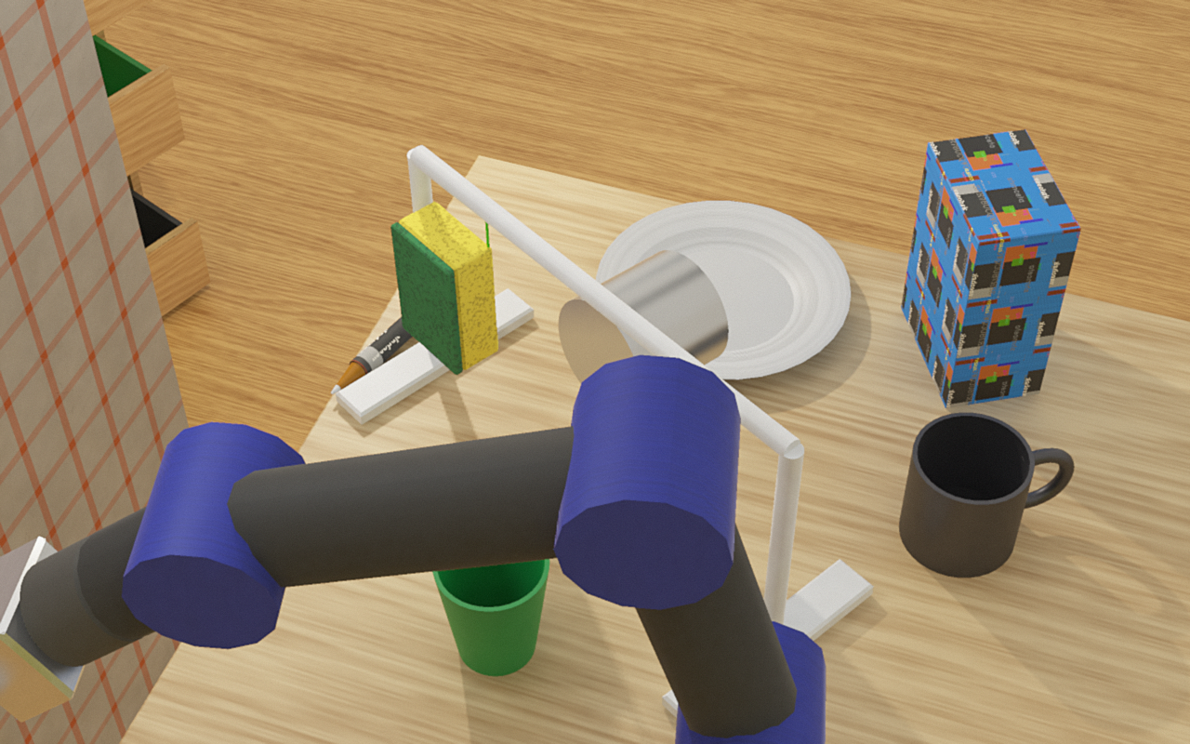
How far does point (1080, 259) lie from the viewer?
263.2 centimetres

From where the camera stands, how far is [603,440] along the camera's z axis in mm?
822

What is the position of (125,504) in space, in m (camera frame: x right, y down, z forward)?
(-0.471, 0.133, 1.869)

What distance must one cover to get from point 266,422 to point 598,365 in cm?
133.7

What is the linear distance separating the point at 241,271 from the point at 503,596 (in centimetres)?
152.3

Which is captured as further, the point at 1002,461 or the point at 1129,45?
the point at 1129,45

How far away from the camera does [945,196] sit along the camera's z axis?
4.125 ft

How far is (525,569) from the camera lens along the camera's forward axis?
1.167 m

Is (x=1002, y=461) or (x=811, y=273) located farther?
(x=811, y=273)

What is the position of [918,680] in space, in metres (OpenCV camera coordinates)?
(0.203, 0.194, 1.171)

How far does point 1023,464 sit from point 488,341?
36.3 cm

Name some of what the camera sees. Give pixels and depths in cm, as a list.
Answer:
- sponge (445, 287): 120.2 cm
- mug (977, 474): 125.8 cm

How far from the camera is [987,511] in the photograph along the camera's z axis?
1.174 m

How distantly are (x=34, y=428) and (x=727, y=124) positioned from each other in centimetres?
143.5

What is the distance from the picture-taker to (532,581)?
1.167 meters

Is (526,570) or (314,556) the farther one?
(526,570)

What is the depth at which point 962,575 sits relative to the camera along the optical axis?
48.13 inches

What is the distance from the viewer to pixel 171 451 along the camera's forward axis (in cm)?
95.6
